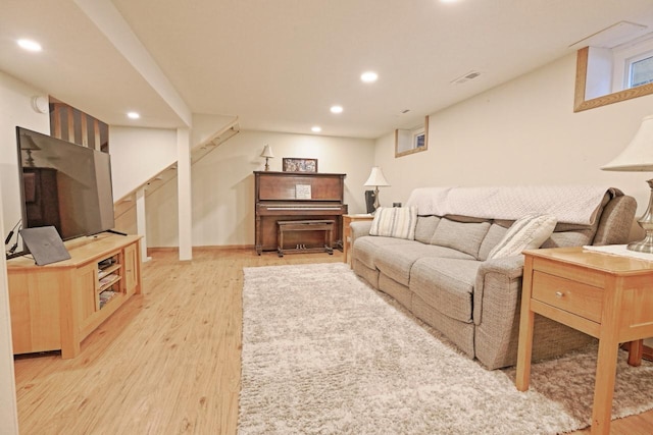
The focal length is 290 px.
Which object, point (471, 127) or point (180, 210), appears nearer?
point (471, 127)

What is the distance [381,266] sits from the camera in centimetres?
261

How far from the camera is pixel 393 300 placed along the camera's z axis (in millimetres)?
2586

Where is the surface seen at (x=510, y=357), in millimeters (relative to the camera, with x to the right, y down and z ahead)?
(1009, 766, 1562)

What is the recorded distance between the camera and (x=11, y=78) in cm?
215

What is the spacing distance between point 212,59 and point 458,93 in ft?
8.09

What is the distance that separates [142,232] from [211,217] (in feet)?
3.73

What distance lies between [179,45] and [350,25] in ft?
4.29

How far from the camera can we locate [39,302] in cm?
167

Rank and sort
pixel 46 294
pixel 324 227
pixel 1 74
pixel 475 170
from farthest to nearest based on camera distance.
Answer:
1. pixel 324 227
2. pixel 475 170
3. pixel 1 74
4. pixel 46 294

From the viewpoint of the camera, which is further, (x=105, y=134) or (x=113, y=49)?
(x=105, y=134)

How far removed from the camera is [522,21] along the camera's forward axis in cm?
181

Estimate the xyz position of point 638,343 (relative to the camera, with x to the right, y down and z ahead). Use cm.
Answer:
(178, 72, 163)

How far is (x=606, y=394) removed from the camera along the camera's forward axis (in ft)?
3.56

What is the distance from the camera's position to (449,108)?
350 centimetres

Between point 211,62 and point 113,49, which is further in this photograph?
point 211,62

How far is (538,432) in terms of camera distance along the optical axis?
1156 mm

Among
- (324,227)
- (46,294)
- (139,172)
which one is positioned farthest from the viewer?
(324,227)

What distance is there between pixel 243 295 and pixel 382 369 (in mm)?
1575

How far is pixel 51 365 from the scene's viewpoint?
1631 millimetres

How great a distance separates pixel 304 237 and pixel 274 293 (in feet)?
7.39

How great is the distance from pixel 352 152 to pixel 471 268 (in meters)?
3.96

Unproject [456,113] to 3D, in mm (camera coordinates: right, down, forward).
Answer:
(1540, -1232, 3375)
